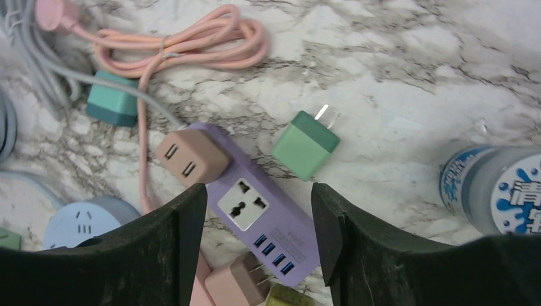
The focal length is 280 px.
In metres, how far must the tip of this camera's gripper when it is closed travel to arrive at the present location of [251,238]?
0.098

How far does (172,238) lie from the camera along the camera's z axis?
9.3cm

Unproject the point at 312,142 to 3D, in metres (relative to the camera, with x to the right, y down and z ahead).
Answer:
(0.031, -0.010, 0.218)

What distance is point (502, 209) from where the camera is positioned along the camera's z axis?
0.513 ft

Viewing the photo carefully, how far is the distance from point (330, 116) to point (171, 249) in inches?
7.21

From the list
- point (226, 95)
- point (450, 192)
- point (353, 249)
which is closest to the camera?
point (353, 249)

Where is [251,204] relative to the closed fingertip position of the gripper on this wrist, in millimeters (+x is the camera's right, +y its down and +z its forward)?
(-11, 23, 81)

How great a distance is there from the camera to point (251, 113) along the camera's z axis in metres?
0.257

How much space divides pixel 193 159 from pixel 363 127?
0.143 m

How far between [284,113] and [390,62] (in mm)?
99

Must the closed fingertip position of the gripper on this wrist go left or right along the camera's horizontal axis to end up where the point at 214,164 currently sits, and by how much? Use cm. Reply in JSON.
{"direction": "left", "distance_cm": 3.5}

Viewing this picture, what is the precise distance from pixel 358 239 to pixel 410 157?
0.180 m

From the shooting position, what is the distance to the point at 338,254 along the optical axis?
0.309 ft

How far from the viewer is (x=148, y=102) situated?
0.252 meters

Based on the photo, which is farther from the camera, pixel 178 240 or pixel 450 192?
pixel 450 192

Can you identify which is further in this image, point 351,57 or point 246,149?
point 246,149

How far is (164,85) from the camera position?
274 millimetres

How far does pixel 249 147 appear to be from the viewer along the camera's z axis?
0.259 metres

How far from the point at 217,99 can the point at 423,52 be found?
183 mm

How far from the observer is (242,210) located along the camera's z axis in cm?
23.2

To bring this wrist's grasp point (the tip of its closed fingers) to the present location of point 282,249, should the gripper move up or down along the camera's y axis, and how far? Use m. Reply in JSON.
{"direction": "down", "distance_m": 0.059}

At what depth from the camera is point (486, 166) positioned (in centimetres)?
16.9

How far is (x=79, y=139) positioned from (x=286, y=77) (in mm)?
235

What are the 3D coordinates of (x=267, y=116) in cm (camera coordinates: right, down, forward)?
(-0.5, -3.5, 25.4)

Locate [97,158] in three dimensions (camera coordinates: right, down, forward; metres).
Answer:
(-0.189, 0.004, 0.296)

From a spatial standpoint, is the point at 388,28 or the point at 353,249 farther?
the point at 388,28

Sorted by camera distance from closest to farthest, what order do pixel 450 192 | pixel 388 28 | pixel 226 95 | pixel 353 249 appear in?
pixel 353 249
pixel 450 192
pixel 388 28
pixel 226 95
